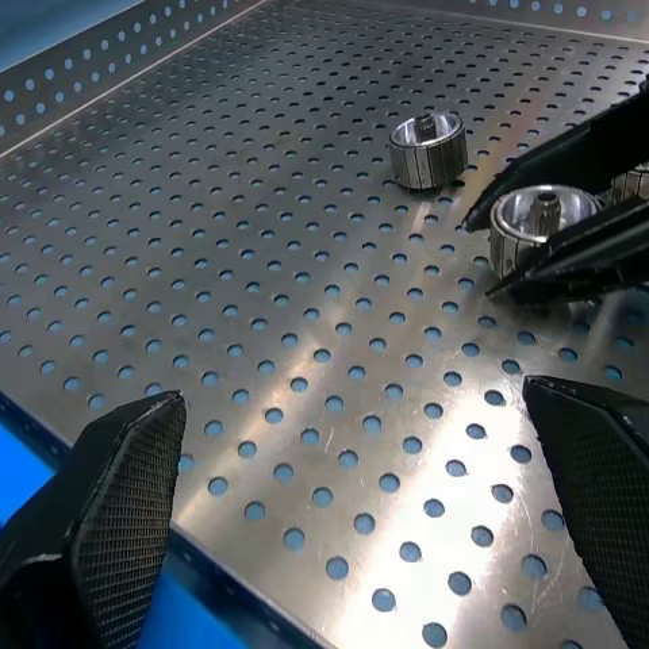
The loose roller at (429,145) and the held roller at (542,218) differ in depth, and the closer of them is the held roller.
